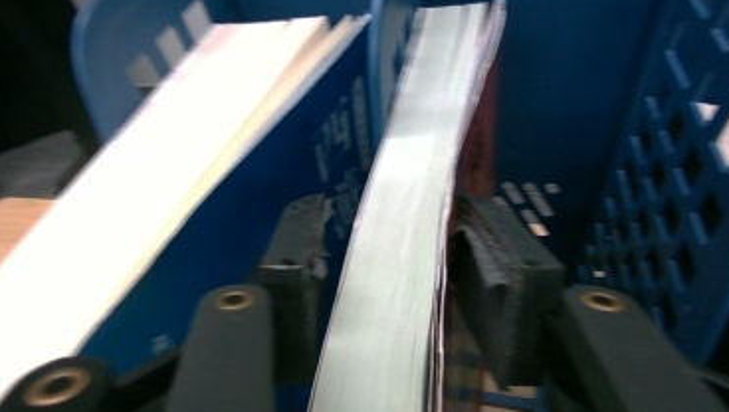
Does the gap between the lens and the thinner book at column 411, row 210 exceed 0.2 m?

No

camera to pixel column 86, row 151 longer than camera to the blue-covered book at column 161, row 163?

Yes

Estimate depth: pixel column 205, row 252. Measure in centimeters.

10.4

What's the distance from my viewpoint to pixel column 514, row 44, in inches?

6.7

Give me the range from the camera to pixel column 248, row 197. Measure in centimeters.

11.5

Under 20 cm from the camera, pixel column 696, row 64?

Yes

